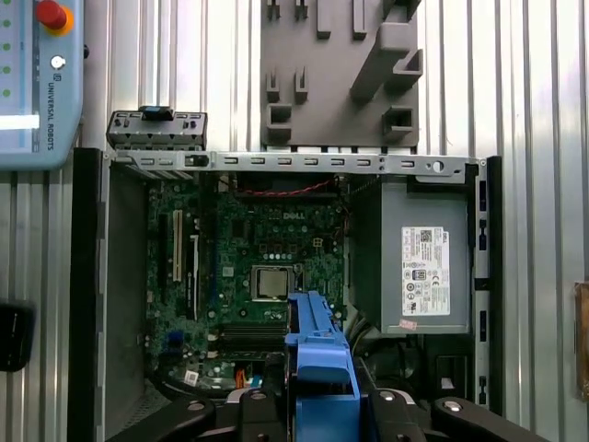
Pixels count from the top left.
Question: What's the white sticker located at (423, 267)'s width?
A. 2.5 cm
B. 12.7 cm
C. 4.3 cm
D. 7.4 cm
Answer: C

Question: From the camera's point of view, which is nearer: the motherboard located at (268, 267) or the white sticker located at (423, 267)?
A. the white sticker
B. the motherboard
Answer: A

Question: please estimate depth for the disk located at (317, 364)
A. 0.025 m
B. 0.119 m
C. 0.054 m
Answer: B

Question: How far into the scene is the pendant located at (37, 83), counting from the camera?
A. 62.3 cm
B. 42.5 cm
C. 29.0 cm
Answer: B

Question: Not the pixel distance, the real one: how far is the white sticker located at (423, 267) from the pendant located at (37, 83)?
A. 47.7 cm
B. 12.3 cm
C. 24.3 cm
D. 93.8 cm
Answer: A

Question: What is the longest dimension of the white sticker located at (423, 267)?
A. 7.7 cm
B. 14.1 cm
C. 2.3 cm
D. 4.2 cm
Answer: A

